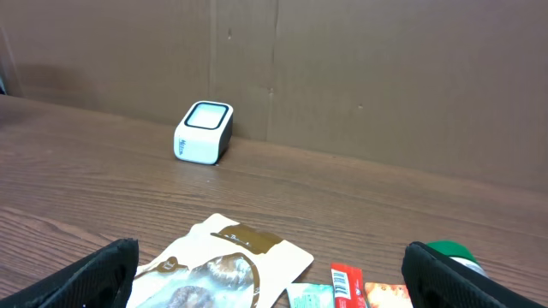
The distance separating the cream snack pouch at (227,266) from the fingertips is 8.3 inches.
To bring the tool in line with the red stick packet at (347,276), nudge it right.
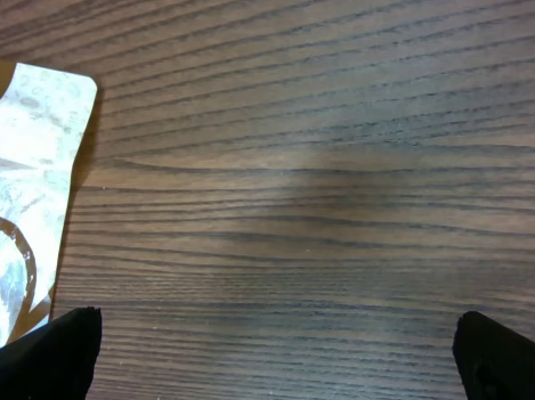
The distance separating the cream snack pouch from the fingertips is 6.7 inches.
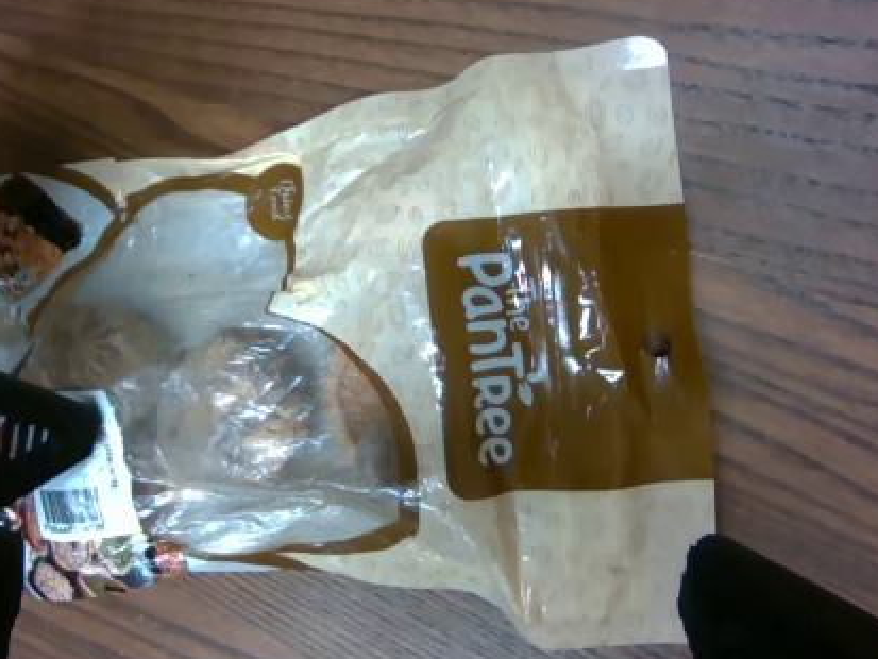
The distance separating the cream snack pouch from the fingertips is 4.2 inches.
